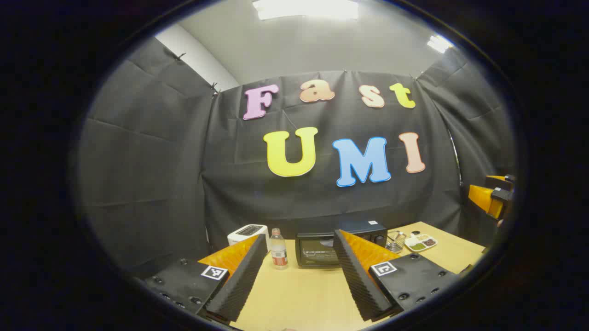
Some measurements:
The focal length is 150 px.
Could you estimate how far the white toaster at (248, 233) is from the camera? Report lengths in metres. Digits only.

0.613

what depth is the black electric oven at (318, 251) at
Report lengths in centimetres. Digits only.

49.4

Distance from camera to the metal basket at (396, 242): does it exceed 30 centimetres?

Yep

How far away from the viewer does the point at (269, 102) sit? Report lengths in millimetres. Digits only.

1078

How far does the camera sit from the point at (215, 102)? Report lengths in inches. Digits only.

44.1

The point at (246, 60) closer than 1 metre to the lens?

Nope

